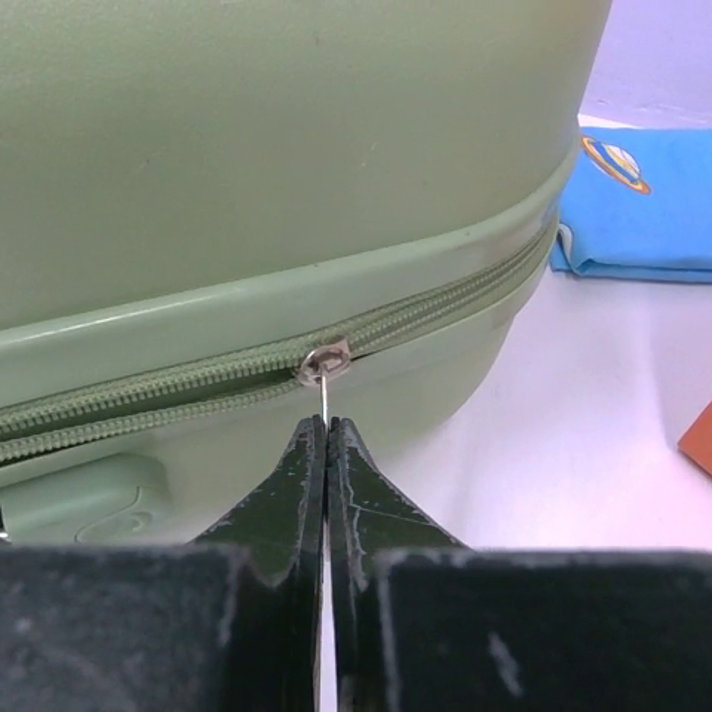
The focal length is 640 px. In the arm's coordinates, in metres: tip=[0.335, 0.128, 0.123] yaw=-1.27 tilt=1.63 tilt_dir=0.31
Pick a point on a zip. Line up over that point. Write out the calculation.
Zip: at (230, 381)
Going straight down, the gripper lands at: (307, 614)
Offset right in the picture: about -0.023 m
Offset up in the picture: about 0.006 m
Picture right, in the arm's axes = (cos(yaw), sin(yaw)) = (cos(-1.27), sin(-1.27)) = (0.296, -0.955)
Picture up, in the arm's axes = (-sin(yaw), cos(yaw)) = (0.955, 0.296)
Move = offset right * picture right + offset up * picture up = -0.023 * (0.296, -0.955) + 0.006 * (0.955, 0.296) = (-0.001, 0.024) m
New position = tip + move = (0.335, 0.128) + (-0.001, 0.024) = (0.334, 0.152) m
Length of the move = sqrt((-0.001)^2 + 0.024^2) = 0.024 m
Already lined up (within 0.02 m)? 0.024 >= 0.02, so no
